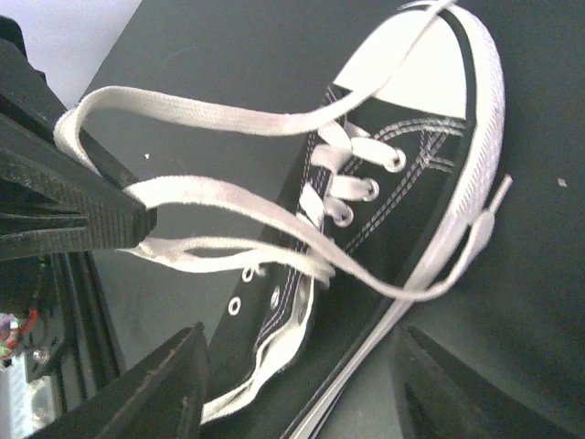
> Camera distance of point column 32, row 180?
Depth: 9.9 cm.
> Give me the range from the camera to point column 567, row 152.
I'd say 14.1 cm.
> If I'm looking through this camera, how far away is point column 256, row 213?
It's roughly 10.9 cm from the lens.
